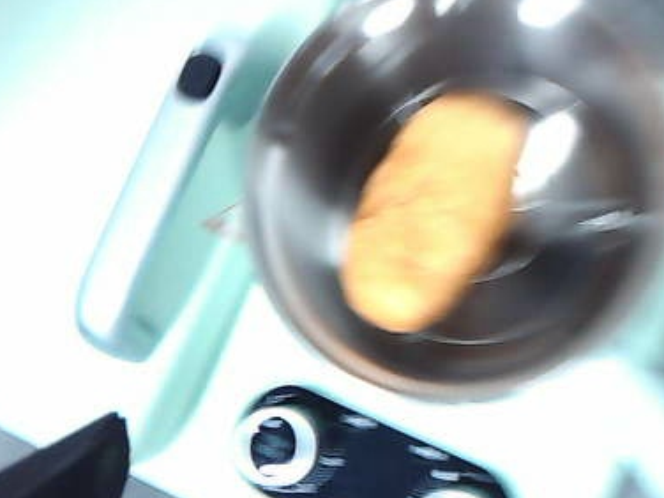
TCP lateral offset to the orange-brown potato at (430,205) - Right: 3 mm.
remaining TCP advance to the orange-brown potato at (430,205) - 158 mm.
